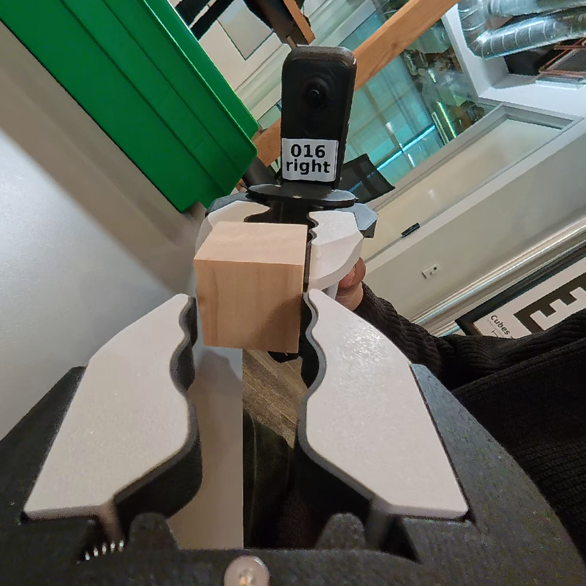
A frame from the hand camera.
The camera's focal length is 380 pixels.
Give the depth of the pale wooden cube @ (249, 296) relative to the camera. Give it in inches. 5.4 inches
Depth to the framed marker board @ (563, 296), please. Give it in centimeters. 78.2 centimeters
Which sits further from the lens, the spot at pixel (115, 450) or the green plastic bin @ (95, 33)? the green plastic bin @ (95, 33)
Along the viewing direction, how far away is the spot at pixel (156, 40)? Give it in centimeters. 31.3 centimeters
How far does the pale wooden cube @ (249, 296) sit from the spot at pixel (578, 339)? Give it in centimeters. 33.5 centimeters
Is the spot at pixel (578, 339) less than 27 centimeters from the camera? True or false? false
